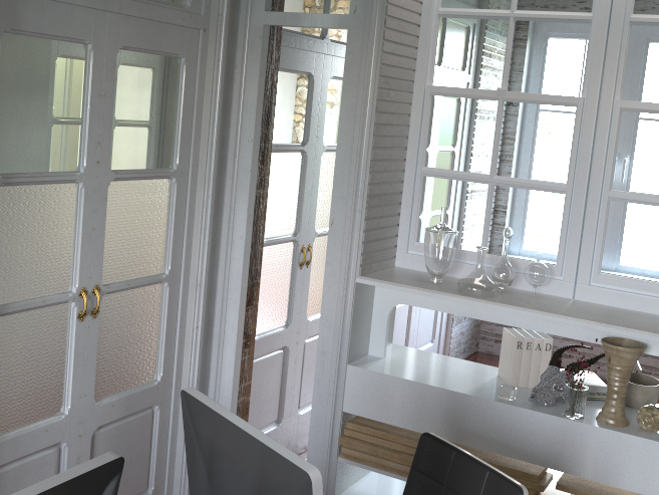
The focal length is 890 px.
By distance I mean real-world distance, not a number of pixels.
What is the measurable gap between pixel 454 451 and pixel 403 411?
827 millimetres

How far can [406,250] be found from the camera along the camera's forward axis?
365 centimetres

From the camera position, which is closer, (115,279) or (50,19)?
(50,19)

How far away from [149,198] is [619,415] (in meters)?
1.84

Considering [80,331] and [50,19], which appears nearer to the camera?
[50,19]

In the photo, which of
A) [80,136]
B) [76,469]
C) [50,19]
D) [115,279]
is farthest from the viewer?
[115,279]

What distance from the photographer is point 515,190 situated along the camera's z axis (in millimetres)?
3446

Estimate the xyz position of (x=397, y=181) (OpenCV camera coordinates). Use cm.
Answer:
(28, -27, 359)

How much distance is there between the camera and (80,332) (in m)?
3.09

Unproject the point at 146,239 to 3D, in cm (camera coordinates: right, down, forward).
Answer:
(-69, -3, 335)

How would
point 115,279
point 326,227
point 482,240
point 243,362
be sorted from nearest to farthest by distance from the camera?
1. point 115,279
2. point 482,240
3. point 243,362
4. point 326,227

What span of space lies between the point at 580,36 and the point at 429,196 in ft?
2.77

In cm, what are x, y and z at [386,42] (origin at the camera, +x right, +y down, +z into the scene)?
(21, -76, 328)

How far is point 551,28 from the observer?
3320 millimetres

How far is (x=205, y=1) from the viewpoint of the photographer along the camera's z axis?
11.1 feet

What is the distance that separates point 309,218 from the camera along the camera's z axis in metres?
4.43

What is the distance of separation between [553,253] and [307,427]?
1.92 meters

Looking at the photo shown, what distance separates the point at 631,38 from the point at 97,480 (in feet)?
8.28

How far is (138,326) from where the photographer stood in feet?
11.1

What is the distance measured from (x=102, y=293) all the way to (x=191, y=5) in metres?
1.13

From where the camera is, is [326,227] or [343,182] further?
[326,227]

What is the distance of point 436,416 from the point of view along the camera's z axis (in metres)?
3.31

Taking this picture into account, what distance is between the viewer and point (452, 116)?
3.53 meters
